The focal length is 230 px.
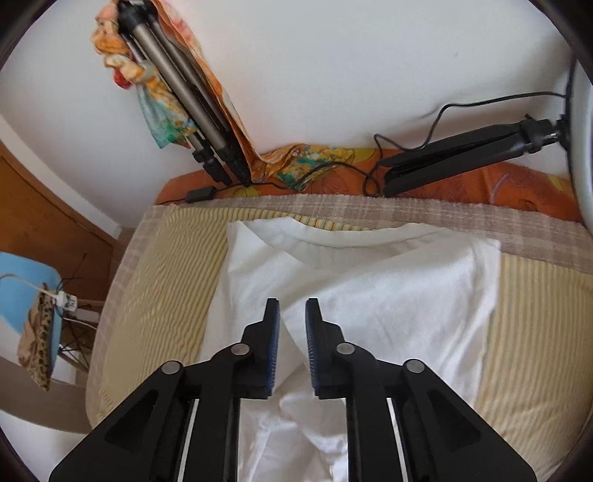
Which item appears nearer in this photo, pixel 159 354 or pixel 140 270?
pixel 159 354

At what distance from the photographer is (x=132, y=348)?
0.832 ft

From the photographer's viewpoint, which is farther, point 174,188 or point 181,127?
point 174,188

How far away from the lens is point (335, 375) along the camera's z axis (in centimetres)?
7.1

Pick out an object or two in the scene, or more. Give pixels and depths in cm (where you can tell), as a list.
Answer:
- black folded stand (455, 147): 15.6 cm
- grey folded tripod (185, 96): 18.9 cm
- neat collar band (334, 237)

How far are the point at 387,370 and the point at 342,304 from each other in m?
0.085

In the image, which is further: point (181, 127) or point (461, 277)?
point (181, 127)

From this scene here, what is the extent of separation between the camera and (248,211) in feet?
0.893

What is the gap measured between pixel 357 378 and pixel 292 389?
0.093m

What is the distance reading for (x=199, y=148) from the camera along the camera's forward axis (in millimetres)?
272

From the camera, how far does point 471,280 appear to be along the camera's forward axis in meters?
0.121

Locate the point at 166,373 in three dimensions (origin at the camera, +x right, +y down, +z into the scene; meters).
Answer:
(-0.044, 0.044, 0.061)

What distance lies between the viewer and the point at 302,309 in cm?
15.9

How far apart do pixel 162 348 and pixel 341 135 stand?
13.54 inches

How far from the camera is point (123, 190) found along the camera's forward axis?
647mm

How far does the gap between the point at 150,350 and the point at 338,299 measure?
255 mm

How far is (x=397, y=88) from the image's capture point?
16.9 cm

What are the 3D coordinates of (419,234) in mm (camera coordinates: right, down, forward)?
(104, -10, 169)
